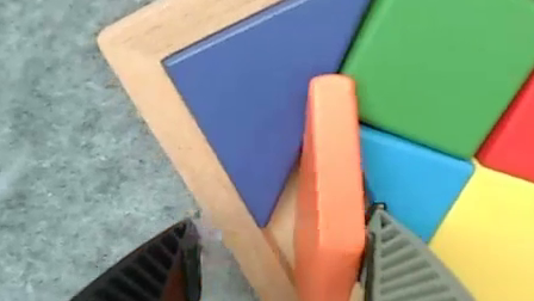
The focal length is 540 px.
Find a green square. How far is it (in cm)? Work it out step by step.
Position in the image: (449, 42)
Endpoints: (364, 20), (516, 92)
Size in the image = sqrt((516 - 364)**2 + (92 - 20)**2) = 168 px
Real size ~ 3.6 cm
Depth = focal length * real size / size in the image = 540 * 3.6 / 168 = 11.6 cm
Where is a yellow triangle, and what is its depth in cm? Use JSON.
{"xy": [529, 245], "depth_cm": 13.2}
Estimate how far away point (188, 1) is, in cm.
10.5
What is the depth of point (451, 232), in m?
0.13
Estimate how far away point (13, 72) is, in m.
0.12
